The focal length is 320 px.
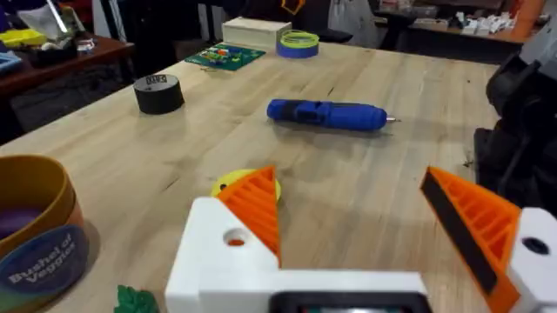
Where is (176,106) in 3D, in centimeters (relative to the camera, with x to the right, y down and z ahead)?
(-19.7, -10.5, 62.6)

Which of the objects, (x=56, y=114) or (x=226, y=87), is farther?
(x=56, y=114)

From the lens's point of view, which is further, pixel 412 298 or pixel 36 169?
pixel 36 169

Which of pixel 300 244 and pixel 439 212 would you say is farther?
pixel 300 244

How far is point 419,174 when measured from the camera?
458 mm

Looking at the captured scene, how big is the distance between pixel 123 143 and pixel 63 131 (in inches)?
4.99

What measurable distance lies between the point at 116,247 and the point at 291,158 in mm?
265

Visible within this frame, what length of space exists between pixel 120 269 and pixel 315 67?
2.145 feet

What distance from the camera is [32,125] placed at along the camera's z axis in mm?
2495

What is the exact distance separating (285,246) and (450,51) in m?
1.828

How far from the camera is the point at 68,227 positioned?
289 mm

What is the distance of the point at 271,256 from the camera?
12.4 cm

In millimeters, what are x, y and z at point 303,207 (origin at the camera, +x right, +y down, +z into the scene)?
(35, 61, 405)

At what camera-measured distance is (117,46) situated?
1.338 meters

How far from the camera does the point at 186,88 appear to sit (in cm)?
71.3

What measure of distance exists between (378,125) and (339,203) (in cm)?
18.9

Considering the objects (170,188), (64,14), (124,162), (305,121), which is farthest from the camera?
(64,14)

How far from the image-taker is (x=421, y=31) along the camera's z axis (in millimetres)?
1779

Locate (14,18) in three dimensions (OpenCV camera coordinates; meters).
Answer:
(-1.208, -0.651, 1.463)

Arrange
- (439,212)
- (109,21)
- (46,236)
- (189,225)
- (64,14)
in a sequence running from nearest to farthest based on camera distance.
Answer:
(189,225) < (439,212) < (46,236) < (64,14) < (109,21)

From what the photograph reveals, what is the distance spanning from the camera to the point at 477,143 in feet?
1.632

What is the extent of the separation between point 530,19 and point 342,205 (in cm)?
174.1

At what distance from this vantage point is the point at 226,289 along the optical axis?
10.0cm
